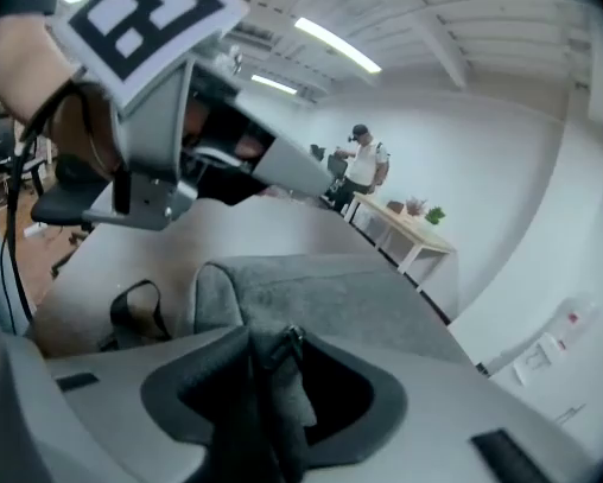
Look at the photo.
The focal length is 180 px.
Say whether the surface at (173,163) sits closer to the lens than the surface at (391,189) does.
a) Yes
b) No
Answer:
a
Seen from the camera, which is farther off, the surface at (347,144) or the black strap located at (138,312)?
a) the surface at (347,144)
b) the black strap located at (138,312)
Answer:
a
whether the surface at (398,122) is farther from the viewer than the surface at (425,230)
a) Yes
b) No
Answer:
a
the camera and the surface at (398,234) more than 1.3 m apart?
a) No
b) Yes
Answer:
b
Estimate, in the real 3D scene, the distance from the black strap located at (138,312) to the surface at (391,189).
a) 3.2 m
b) 1.5 m
Answer:
a
